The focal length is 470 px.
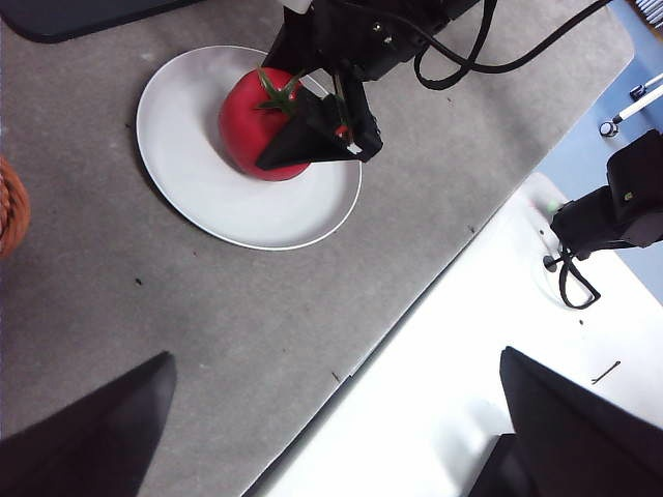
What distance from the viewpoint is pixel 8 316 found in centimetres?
28.3

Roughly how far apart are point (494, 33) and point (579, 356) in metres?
0.43

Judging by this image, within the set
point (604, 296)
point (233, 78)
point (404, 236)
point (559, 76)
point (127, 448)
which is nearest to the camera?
point (127, 448)

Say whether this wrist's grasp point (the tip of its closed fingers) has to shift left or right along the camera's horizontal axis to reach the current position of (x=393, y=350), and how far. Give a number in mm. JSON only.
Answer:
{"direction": "right", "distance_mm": 44}

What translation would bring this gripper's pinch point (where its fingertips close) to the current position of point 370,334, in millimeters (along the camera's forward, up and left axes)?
(266, -42, -25)

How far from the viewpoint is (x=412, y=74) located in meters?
0.53

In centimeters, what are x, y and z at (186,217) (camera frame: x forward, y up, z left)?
(35.3, 2.3, 11.4)

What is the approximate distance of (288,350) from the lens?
1.161ft

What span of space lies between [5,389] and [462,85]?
20.68 inches

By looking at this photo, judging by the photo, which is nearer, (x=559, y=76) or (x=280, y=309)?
(x=280, y=309)

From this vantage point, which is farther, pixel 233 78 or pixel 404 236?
pixel 404 236

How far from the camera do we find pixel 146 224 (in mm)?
338

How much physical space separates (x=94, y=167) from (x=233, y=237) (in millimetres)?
108

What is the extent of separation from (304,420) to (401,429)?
83 mm

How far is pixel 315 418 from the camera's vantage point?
0.35 metres

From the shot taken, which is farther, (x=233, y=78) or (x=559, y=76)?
(x=559, y=76)

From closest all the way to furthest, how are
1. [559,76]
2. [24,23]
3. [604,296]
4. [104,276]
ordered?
[104,276], [24,23], [604,296], [559,76]

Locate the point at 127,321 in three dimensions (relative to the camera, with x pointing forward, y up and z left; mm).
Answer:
(312, -48, 139)

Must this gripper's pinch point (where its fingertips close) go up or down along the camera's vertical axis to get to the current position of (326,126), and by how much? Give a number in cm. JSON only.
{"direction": "up", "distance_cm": 11.3}

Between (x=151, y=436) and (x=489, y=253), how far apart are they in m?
0.43

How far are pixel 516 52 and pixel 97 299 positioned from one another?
1.962 ft

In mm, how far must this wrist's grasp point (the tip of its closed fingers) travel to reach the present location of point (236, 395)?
228

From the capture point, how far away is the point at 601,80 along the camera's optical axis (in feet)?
2.37

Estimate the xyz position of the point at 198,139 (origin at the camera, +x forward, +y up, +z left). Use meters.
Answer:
(0.376, 0.088, 0.112)

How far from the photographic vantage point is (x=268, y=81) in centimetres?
33.4

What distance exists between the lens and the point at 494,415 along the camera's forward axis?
1.377 feet

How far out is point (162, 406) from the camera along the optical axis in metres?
0.11
